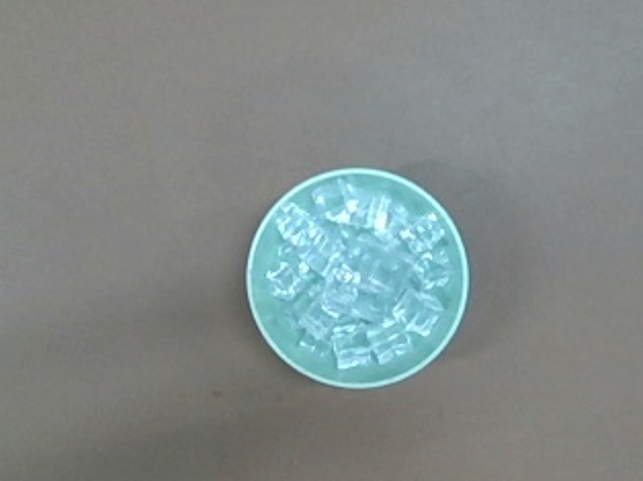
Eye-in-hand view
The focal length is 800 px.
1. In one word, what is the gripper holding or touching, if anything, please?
Nothing
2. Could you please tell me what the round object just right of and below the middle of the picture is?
A bowl
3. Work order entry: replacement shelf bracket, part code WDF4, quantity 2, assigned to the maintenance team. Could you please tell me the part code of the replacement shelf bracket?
WDF4
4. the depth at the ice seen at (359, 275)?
Approximately 49.6 cm.
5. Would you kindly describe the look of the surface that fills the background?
Plain, greyish-brown
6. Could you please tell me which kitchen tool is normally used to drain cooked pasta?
A colander
